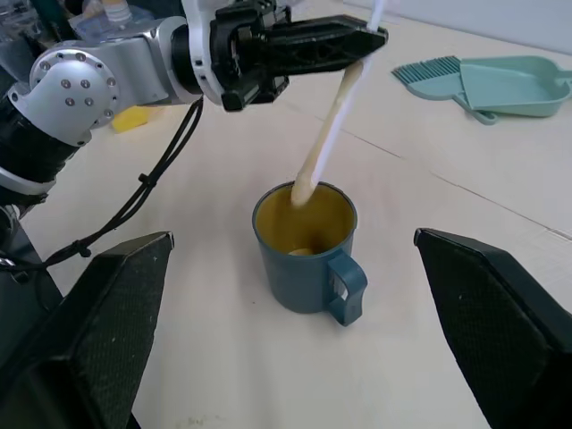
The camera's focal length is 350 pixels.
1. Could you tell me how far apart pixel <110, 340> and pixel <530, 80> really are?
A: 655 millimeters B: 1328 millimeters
A: 655 millimeters
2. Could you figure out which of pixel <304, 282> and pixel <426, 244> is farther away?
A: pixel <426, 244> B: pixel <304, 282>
B: pixel <304, 282>
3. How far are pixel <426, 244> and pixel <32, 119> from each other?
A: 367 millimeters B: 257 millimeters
B: 257 millimeters
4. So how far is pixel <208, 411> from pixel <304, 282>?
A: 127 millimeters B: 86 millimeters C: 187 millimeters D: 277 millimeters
A: 127 millimeters
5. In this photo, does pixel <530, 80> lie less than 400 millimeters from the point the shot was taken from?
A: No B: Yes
A: No
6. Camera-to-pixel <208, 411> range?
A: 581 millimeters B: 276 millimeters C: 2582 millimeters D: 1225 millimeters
B: 276 millimeters
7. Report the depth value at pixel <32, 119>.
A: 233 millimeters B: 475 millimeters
A: 233 millimeters
